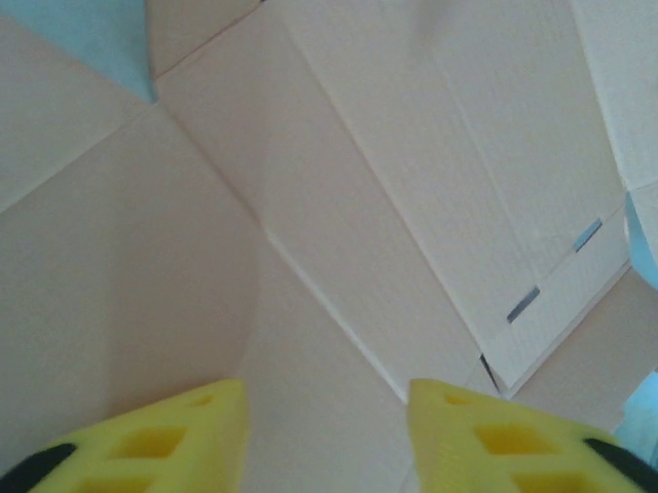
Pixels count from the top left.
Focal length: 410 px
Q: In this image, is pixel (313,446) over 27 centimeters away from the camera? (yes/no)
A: No.
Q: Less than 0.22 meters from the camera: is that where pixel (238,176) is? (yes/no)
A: Yes.
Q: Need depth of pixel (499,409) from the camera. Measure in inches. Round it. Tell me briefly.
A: The distance between the lens and pixel (499,409) is 3 inches.
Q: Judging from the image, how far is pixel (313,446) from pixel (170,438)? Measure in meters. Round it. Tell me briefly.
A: distance from pixel (313,446) to pixel (170,438) is roughly 0.06 meters
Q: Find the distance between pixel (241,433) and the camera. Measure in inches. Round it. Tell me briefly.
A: In camera coordinates, pixel (241,433) has a depth of 3 inches.
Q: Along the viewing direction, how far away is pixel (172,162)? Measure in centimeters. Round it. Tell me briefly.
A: In camera coordinates, pixel (172,162) has a depth of 9 centimeters.
